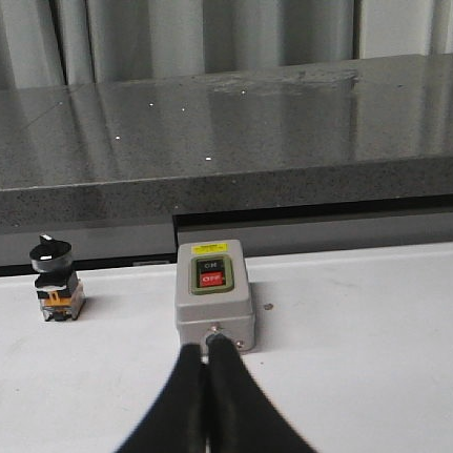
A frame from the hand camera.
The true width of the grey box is 2 in.
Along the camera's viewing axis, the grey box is 15 in out.
